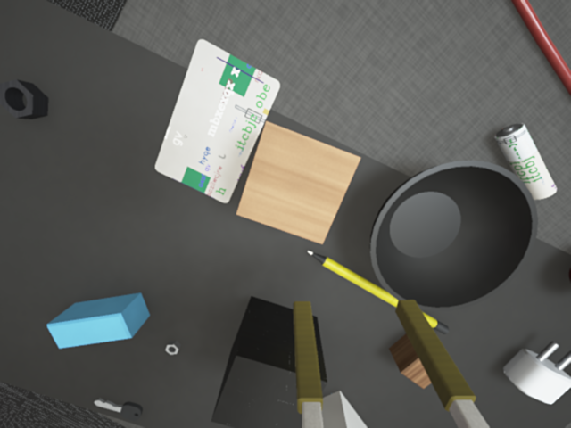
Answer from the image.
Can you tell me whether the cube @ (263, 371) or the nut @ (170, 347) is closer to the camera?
The cube.
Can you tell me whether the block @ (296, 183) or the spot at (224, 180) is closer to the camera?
The block @ (296, 183).
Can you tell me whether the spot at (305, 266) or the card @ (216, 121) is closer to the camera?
The card @ (216, 121).
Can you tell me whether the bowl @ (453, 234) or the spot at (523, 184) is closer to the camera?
The spot at (523, 184).
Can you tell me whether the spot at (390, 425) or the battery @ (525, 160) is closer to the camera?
The battery @ (525, 160).
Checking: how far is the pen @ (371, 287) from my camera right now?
18.2 cm.
